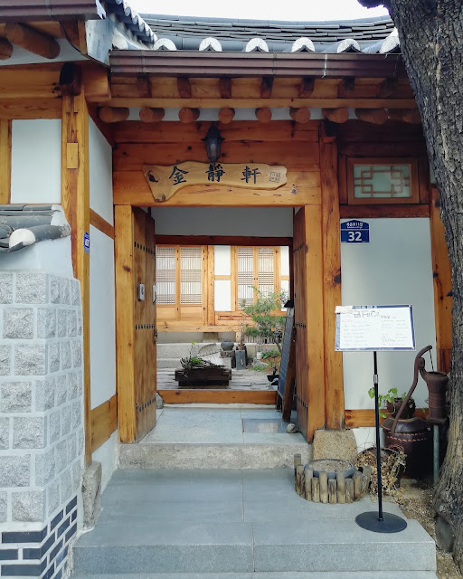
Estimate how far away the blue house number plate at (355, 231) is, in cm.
423.4
